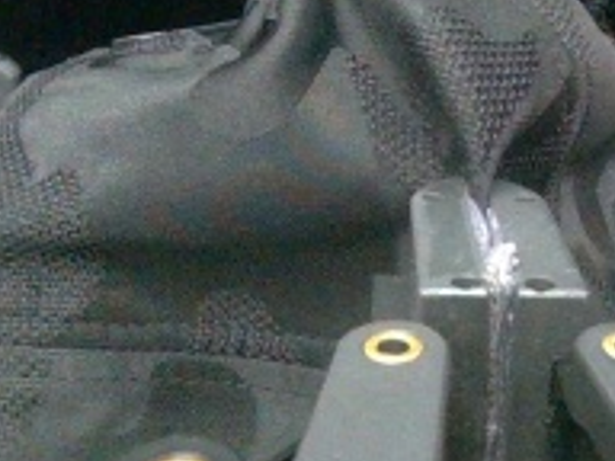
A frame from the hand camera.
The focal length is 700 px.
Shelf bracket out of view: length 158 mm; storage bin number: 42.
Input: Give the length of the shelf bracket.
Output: The shelf bracket is 158 mm long.
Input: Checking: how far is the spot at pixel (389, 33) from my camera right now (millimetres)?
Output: 135 millimeters.
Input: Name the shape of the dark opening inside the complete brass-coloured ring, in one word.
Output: Round
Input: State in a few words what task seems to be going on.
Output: Gripping and handling dark fabric
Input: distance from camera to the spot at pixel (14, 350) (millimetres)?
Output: 142 millimeters.
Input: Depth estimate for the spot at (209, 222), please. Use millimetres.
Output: 145 millimeters.
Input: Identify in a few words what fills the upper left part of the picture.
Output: Dark, patterned fabric
